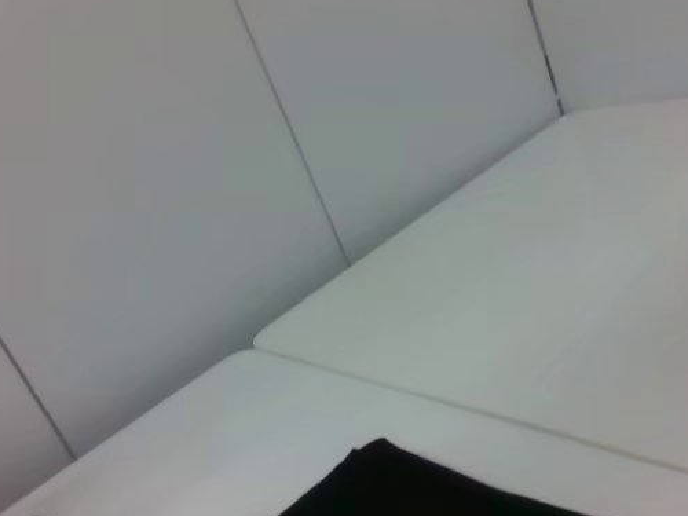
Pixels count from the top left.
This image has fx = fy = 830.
- Compute the depth of the point at (150, 445) in camera coordinates. (Unit: inches)
- 30.1in.
- Of the two, the point at (575, 105) and the point at (3, 231), which one is farther back?
- The point at (575, 105).
- What's the depth to the point at (476, 36) (inches)?
- 42.2in.
